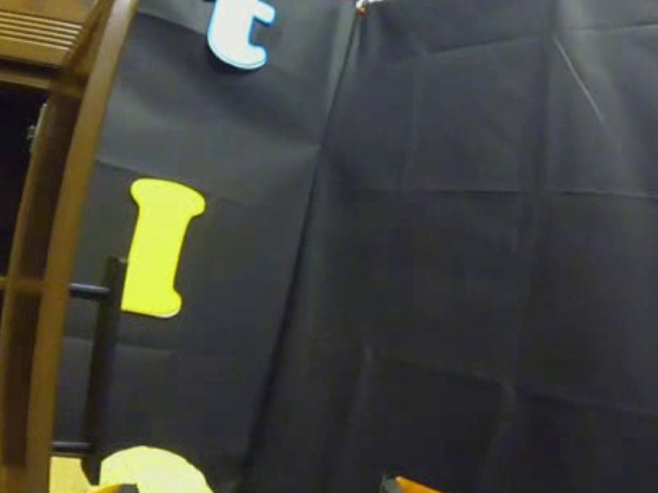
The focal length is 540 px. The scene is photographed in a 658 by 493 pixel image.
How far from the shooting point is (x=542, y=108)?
82.6 centimetres

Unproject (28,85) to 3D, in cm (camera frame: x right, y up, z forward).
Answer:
(-28.0, 17.7, 41.6)

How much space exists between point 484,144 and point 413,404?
1.791 ft

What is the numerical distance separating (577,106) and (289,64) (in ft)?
2.340

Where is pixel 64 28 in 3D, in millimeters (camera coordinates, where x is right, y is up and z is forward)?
(-250, 245, 421)

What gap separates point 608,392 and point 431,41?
2.861 feet

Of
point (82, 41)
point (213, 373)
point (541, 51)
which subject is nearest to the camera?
point (82, 41)

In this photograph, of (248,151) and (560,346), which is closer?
(560,346)

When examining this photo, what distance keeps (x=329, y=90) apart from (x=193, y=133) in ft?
1.270

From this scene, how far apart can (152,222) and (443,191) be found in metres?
0.599

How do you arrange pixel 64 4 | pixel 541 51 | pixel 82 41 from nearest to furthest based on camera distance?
pixel 82 41 → pixel 64 4 → pixel 541 51

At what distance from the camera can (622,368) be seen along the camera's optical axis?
25.20 inches

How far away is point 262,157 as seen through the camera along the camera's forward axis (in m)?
1.183

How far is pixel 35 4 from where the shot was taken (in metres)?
0.405

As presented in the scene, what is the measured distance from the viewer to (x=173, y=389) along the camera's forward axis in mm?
1109

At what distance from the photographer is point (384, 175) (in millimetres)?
1091

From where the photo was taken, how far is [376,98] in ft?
3.828

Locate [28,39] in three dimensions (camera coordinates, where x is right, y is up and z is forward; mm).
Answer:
(-279, 229, 404)

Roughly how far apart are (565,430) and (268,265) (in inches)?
30.40

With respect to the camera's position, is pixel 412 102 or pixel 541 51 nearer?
pixel 541 51

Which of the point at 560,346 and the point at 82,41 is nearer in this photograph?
the point at 82,41

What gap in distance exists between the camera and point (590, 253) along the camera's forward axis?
0.720 metres

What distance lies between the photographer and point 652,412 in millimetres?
588
